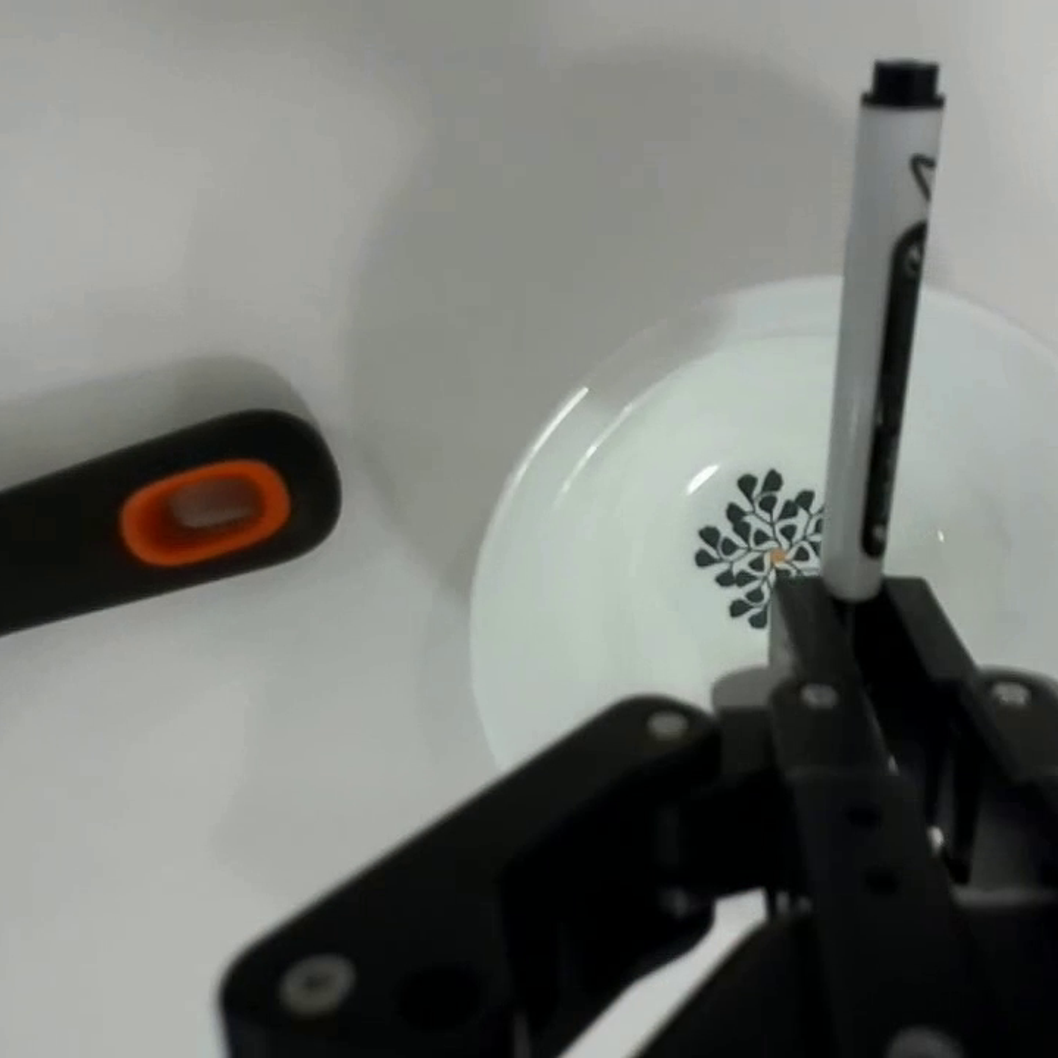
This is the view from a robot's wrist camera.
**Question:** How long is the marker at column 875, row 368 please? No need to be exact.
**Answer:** 8 cm

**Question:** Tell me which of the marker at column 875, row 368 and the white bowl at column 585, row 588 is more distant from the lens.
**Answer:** the white bowl

